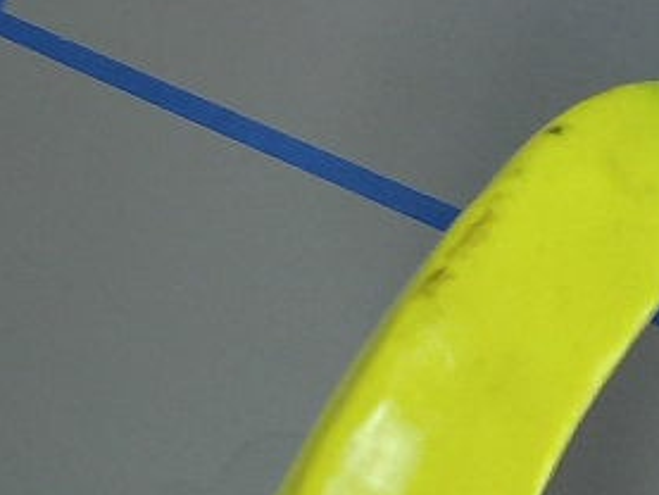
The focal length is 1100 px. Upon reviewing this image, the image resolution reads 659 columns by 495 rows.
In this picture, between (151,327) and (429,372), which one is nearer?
(429,372)

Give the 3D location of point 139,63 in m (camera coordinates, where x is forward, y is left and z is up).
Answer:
(0.473, 0.083, 0.081)

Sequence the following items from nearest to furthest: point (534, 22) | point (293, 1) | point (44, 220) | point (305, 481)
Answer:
point (305, 481) < point (534, 22) < point (293, 1) < point (44, 220)

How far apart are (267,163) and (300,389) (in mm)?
93

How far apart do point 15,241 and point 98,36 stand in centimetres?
10.0

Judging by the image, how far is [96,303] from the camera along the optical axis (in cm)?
47.5

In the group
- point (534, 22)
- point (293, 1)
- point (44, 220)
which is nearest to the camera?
point (534, 22)

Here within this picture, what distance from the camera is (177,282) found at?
1.519ft

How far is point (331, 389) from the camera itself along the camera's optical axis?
0.44 meters

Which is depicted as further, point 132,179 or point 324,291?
point 132,179

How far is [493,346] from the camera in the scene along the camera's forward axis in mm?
181

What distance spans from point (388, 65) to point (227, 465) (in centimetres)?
17.5

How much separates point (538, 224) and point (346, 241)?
25.1cm

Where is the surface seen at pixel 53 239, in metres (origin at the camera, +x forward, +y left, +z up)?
(0.483, 0.123, 0.004)

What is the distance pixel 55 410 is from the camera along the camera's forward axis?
0.48m

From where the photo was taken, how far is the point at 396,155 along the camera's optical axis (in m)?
0.43

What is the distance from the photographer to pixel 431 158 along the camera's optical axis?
430 mm

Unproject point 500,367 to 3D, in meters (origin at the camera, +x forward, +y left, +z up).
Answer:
(0.180, -0.027, -0.019)

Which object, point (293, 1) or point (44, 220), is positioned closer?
point (293, 1)

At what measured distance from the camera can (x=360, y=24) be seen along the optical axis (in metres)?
0.44

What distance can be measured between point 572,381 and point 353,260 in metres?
0.26

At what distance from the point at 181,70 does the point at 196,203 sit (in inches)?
2.29

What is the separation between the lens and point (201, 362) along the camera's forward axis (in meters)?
0.46
